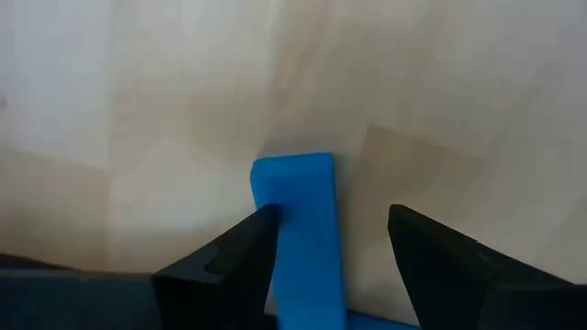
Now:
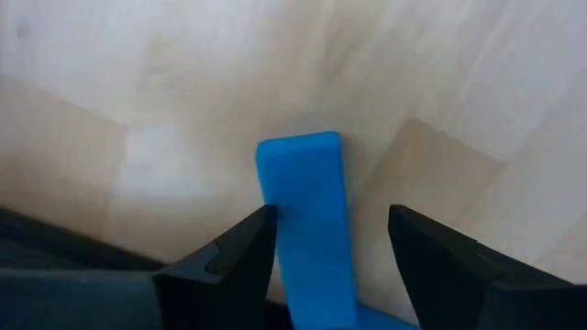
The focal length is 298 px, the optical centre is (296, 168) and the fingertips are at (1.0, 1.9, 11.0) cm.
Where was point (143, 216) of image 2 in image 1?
[138, 249]
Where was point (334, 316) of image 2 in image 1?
[324, 323]
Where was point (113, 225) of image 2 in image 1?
[113, 260]
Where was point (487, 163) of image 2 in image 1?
[463, 161]
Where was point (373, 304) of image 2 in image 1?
[362, 310]
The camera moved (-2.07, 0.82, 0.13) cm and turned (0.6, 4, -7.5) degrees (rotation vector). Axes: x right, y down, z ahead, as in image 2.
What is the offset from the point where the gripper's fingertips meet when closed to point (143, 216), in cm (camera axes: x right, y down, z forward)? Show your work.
In image 1: (138, 249)
Lens distortion: small
Without the rotation = (138, 249) rotated by (-0.6, -4, 7.5) degrees = (100, 232)
Parallax in x = 100 - 143 = -43 px
Pixels from centre = 100 - 296 = -196 px
Depth = (focal length * move right - pixels from centre * move ahead) / parallax = (298 * (-2.07) - (-196) * 0.13) / (-43) = (-616.86 - (-25.48)) / (-43) = -591.38 / (-43) = 13.8 cm
Right of the camera = (x - centre x) * depth / focal length = (143 - 296) * 13.8 / 298 = -7.1 cm
Down from the camera = (y - centre y) * depth / focal length = (216 - 168) * 13.8 / 298 = 2.2 cm
Offset = (right, down, depth) - fingertips = (-7.1, 2.2, 13.8) - (1.0, 1.9, 11.0) = (-8.1, 0.3, 2.8) cm
Between the fingers? no
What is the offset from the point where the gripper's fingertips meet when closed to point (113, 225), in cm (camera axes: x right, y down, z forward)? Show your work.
In image 1: (113, 260)
Lens distortion: small
Without the rotation = (113, 260) rotated by (-0.6, -4, 7.5) degrees = (71, 241)
Parallax in x = 71 - 113 = -42 px
Pixels from centre = 71 - 296 = -225 px
Depth = (focal length * move right - pixels from centre * move ahead) / parallax = (298 * (-2.07) - (-225) * 0.13) / (-42) = (-616.86 - (-29.25)) / (-42) = -587.61 / (-42) = 14.0 cm
Right of the camera = (x - centre x) * depth / focal length = (113 - 296) * 14.0 / 298 = -8.6 cm
Down from the camera = (y - centre y) * depth / focal length = (225 - 168) * 14.0 / 298 = 2.7 cm
Offset = (right, down, depth) - fingertips = (-8.6, 2.7, 14.0) - (1.0, 1.9, 11.0) = (-9.6, 0.8, 3.0) cm
Between the fingers? no
